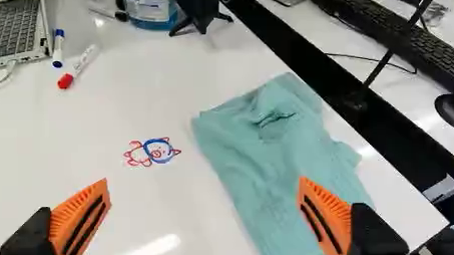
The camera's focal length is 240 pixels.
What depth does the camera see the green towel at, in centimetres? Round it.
Approximately 31 centimeters.
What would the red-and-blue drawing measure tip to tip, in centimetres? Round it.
Approximately 8 centimeters.
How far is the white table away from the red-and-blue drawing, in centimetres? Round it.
Approximately 20 centimeters.
